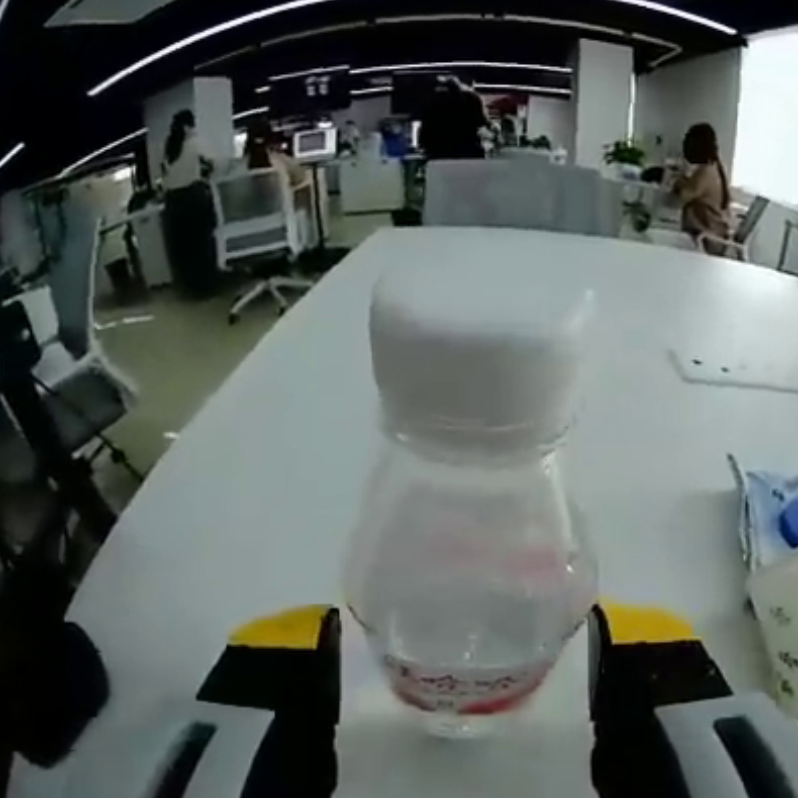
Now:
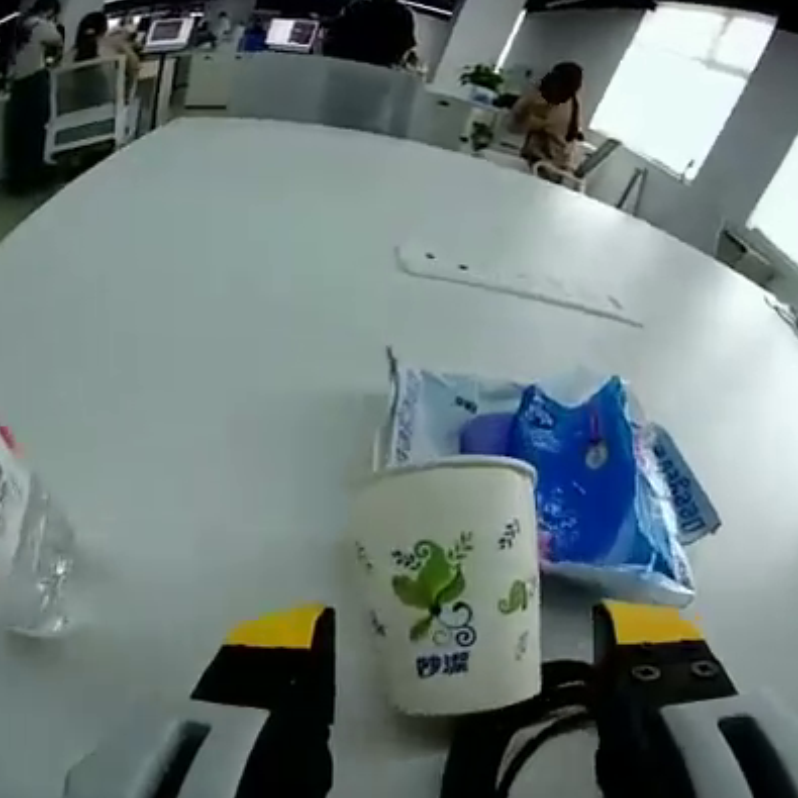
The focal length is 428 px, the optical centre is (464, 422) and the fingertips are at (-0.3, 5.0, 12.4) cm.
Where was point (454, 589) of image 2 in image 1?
out of view
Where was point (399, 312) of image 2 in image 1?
[693, 418]
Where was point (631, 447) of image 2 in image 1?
out of view
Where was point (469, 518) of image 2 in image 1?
out of view
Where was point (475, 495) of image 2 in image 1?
out of view
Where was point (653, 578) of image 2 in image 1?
out of view
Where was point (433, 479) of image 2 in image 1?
out of view
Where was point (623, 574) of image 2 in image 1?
out of view
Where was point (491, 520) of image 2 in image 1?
out of view
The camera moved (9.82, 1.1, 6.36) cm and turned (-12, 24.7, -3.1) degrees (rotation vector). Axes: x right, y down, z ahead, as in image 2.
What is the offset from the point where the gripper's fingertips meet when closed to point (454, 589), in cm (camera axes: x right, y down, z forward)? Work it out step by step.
Same point in image 1: out of view, so can't triangulate
Depth by eye ≈ 12.1 cm
Right of the camera ≈ -0.3 cm
Down from the camera ≈ 5.0 cm
Offset = (right, down, depth) - fingertips = (-0.3, 5.0, 12.1) - (-0.3, 5.0, 12.4) = (0.0, 0.0, -0.3) cm
Is that point where the fingertips would close? yes
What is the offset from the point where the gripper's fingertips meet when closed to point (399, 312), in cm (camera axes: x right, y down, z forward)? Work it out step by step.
Same point in image 1: (693, 418)
Lens distortion: too large to triangulate
Depth by eye ≈ 30.7 cm
Right of the camera ≈ -4.9 cm
Down from the camera ≈ -8.2 cm
Offset = (right, down, depth) - fingertips = (-4.9, -8.2, 30.7) - (-0.3, 5.0, 12.4) = (-4.6, -13.2, 18.3) cm
Is that point where the fingertips would close? no
